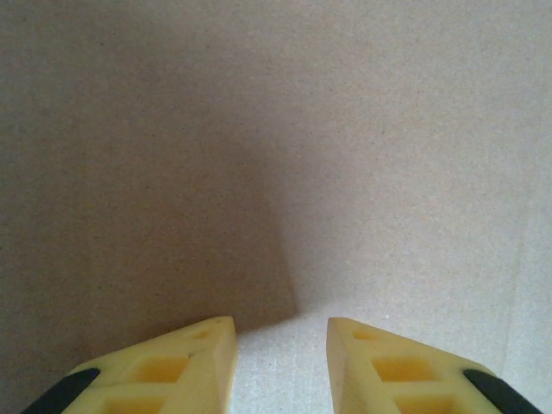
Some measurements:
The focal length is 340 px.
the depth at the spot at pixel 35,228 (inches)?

3.0 inches

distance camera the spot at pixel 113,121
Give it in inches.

3.1 inches

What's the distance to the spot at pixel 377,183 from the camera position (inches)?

4.4 inches

